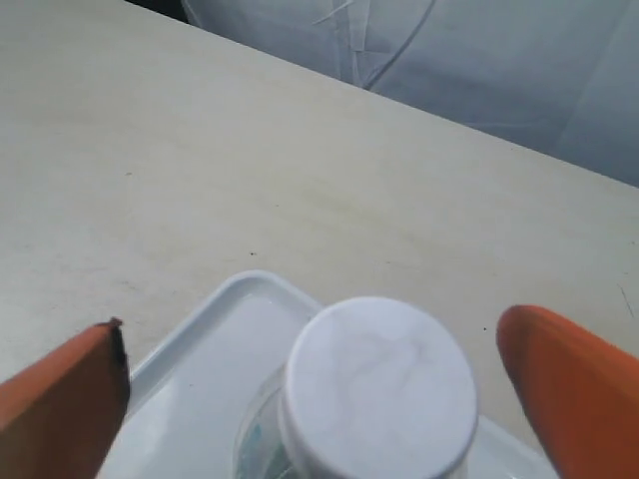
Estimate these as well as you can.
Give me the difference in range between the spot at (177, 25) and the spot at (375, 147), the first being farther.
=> 12.9 cm
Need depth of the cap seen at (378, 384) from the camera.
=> 9.3 cm
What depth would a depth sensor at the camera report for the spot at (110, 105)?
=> 50.1 cm
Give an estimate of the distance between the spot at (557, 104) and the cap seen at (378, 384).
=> 48.3 cm
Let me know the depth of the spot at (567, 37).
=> 44.5 cm
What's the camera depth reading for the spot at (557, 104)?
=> 49.4 cm
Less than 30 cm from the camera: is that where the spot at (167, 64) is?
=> no
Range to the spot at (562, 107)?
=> 49.4 cm
